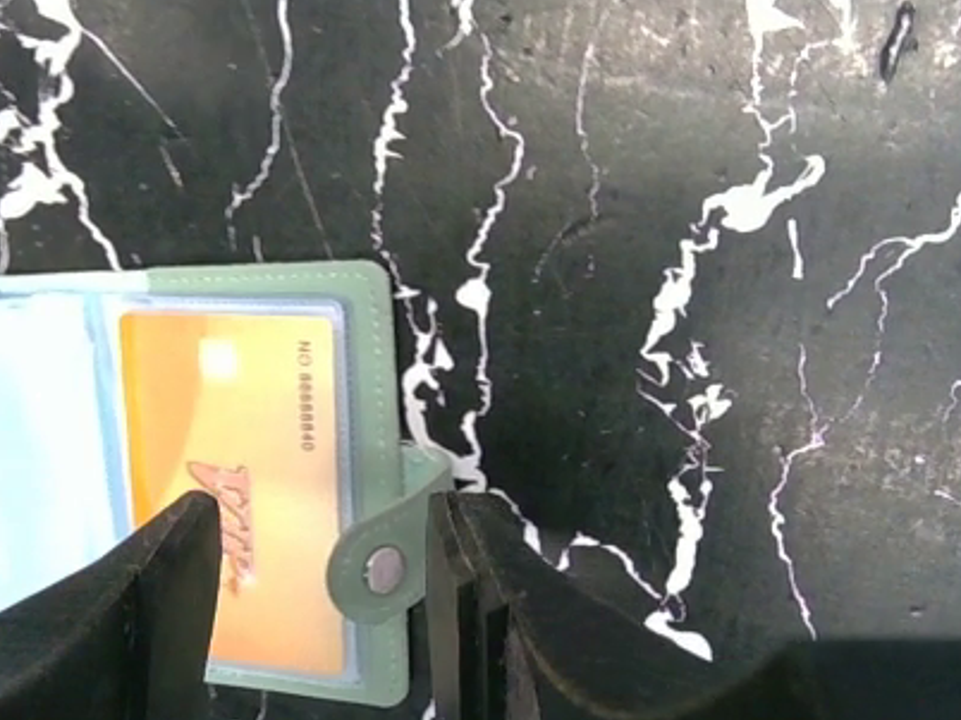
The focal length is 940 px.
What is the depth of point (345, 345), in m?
0.205
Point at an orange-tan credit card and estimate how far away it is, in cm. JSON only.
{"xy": [230, 391], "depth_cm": 21.4}
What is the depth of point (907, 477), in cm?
18.3
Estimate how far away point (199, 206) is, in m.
0.216
